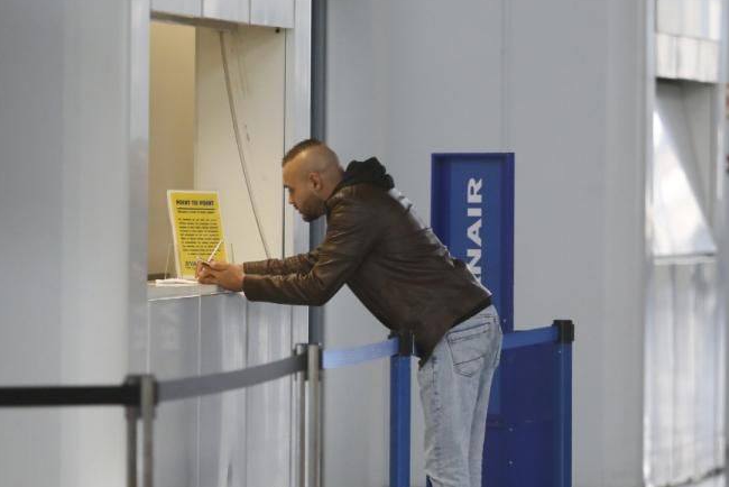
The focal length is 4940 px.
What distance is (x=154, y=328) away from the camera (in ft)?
53.8

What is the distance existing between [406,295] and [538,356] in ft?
6.85

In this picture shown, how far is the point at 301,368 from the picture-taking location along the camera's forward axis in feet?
46.0

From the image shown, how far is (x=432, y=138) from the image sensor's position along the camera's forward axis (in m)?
25.6

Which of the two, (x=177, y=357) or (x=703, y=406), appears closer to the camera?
(x=177, y=357)

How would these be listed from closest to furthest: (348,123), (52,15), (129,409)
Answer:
1. (129,409)
2. (52,15)
3. (348,123)

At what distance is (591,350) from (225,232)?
7.84 meters

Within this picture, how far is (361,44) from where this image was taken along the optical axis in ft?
82.0

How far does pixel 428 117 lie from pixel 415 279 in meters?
9.02

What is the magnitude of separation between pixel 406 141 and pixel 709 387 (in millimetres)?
3499

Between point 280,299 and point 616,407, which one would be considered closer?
point 280,299

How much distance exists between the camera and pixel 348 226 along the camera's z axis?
16.5 metres

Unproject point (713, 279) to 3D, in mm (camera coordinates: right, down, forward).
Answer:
(2020, 211, 28562)

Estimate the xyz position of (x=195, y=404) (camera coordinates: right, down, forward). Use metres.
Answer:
(-0.58, 0.55, 16.89)

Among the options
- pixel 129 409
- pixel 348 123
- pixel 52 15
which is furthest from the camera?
pixel 348 123

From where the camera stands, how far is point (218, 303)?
682 inches

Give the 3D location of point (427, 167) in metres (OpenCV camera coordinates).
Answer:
(0.33, -0.39, 25.58)

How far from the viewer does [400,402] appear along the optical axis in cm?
1591

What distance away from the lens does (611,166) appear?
25842 mm

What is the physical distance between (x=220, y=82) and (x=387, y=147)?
286 inches

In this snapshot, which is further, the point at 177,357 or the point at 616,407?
the point at 616,407

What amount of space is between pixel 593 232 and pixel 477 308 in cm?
908

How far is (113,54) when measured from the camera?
15.9m
